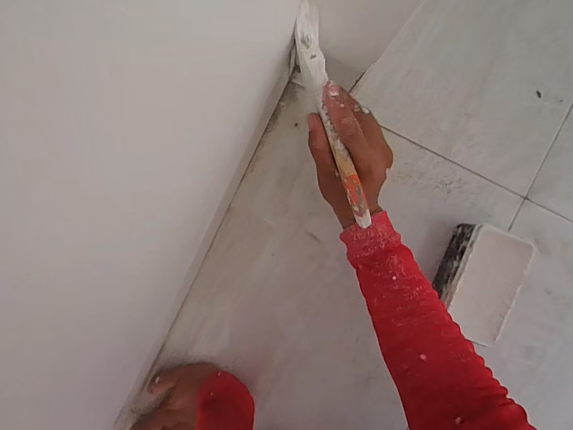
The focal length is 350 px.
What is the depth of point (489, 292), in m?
0.423
